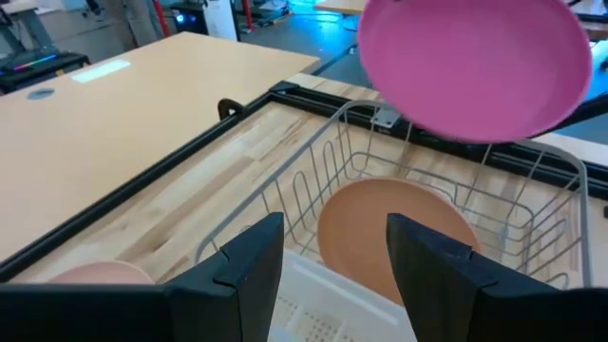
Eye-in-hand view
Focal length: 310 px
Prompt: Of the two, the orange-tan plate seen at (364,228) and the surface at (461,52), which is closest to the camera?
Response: surface at (461,52)

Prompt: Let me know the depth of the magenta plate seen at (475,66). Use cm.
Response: 27.7

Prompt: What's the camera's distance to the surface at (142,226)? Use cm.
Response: 50.6

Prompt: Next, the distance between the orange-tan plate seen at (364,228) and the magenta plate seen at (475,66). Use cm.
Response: 20.0

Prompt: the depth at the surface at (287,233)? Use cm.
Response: 48.3

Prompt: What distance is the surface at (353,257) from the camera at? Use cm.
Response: 37.2

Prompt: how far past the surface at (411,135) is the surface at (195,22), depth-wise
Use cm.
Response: 237.7

